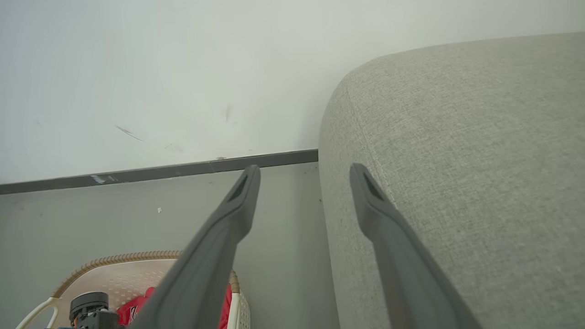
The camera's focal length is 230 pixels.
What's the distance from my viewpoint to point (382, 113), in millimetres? Approx. 197 millimetres
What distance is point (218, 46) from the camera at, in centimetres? Approx. 38.9 centimetres
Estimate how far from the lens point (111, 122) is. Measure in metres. Approx. 0.503 metres
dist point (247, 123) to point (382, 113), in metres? Approx. 0.368 metres
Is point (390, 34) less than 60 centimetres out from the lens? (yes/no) Yes
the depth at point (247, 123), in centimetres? Approx. 51.4 centimetres
